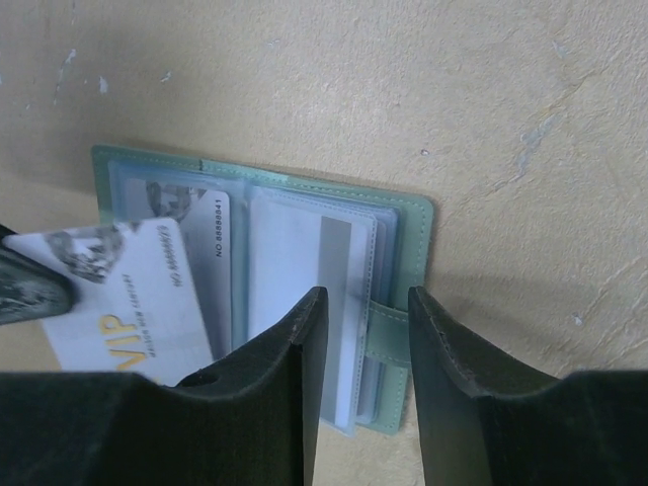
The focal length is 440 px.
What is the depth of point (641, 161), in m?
0.135
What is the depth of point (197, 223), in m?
0.184
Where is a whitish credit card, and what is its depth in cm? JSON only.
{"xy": [132, 329], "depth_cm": 16.6}
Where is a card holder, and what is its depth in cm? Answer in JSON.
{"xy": [343, 215], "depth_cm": 15.4}
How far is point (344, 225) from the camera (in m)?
0.155
